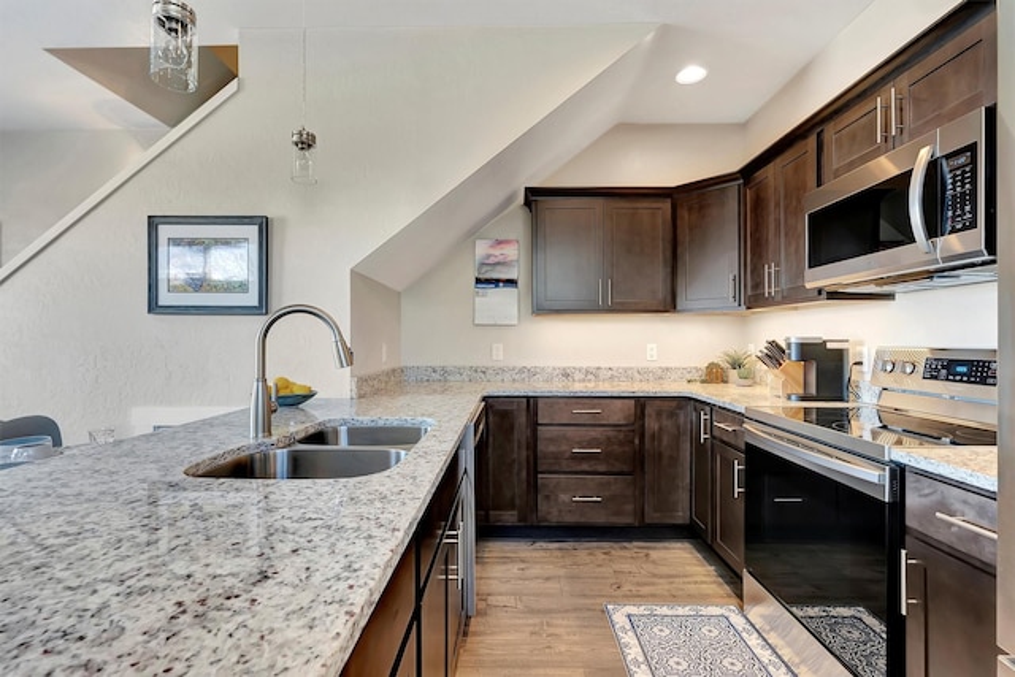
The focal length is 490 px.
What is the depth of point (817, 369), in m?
2.252
